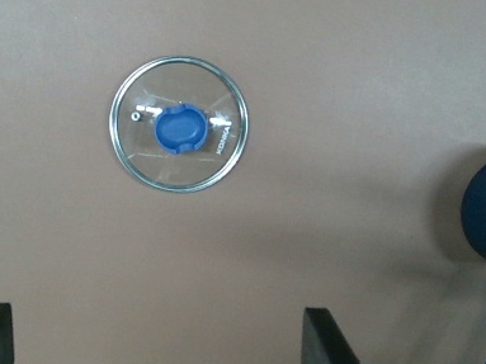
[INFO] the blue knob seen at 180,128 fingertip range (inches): 16.3
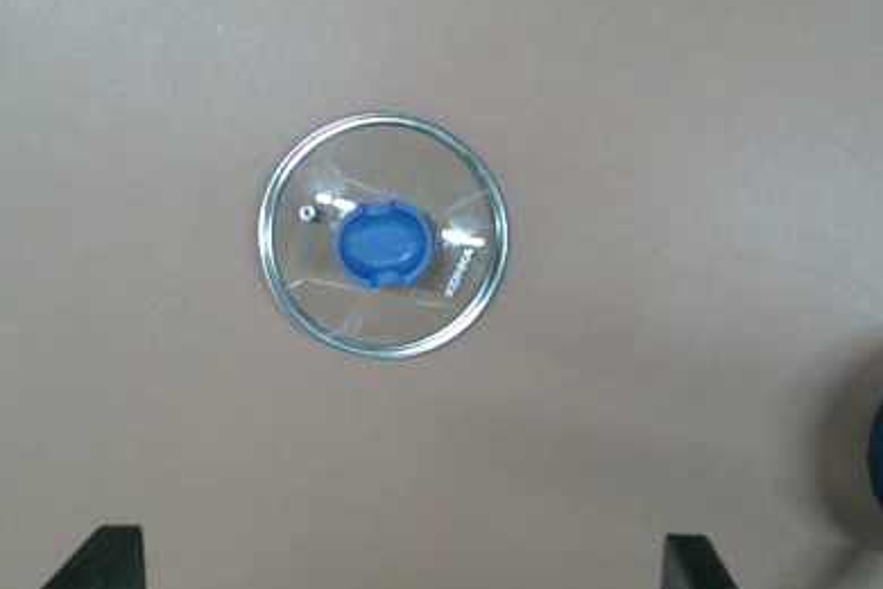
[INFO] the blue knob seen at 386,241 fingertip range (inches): 16.1
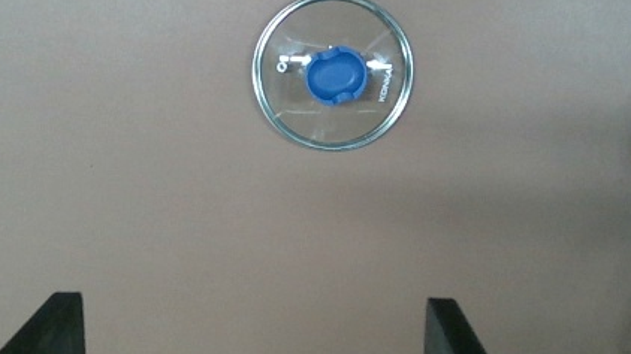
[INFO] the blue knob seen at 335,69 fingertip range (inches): 16.9
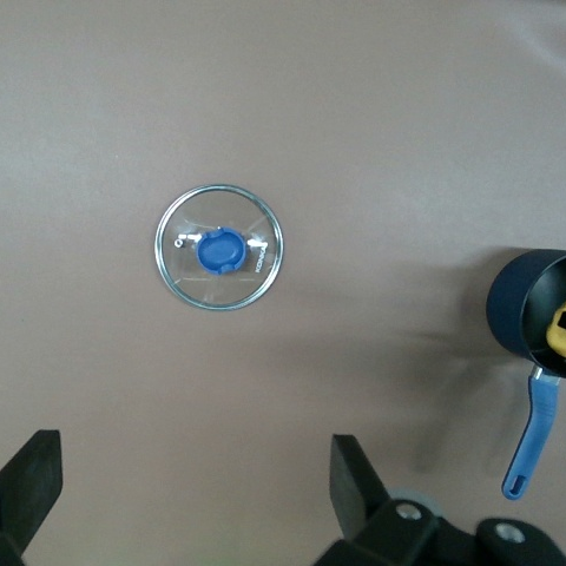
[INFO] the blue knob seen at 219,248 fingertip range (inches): 16.6
